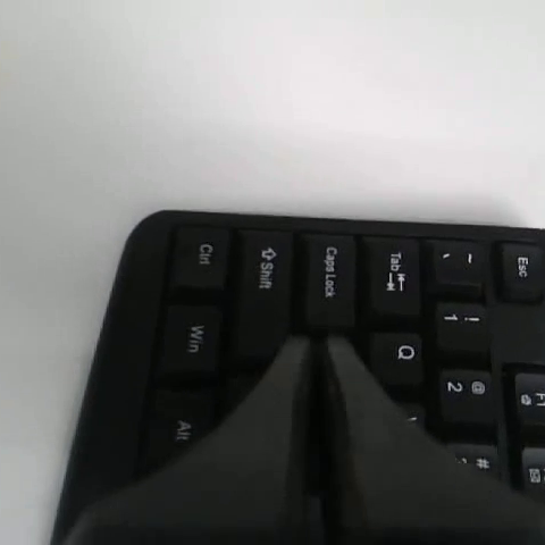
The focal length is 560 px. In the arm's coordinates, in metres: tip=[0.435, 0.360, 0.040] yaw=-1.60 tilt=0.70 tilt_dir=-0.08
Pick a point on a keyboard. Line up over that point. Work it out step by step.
Keyboard: at (464, 318)
Spot straight below the gripper: (302, 417)
Gap right in the picture ≈ 0.044 m
Gap up in the picture ≈ 0.027 m
Picture right, in the arm's axes = (cos(yaw), sin(yaw)) = (cos(-1.60), sin(-1.60)) = (-0.029, -1.000)
Picture up, in the arm's axes = (-sin(yaw), cos(yaw)) = (1.000, -0.029)
Move = gap right * picture right + gap up * picture up = 0.044 * (-0.029, -1.000) + 0.027 * (1.000, -0.029) = (0.026, -0.045) m
Goal = tip + move = (0.435, 0.360) + (0.026, -0.045) = (0.461, 0.315) m
Length of the move = sqrt(0.026^2 + (-0.045)^2) = 0.052 m
Already lined up (within 0.02 m)? 0.052 >= 0.02, so no
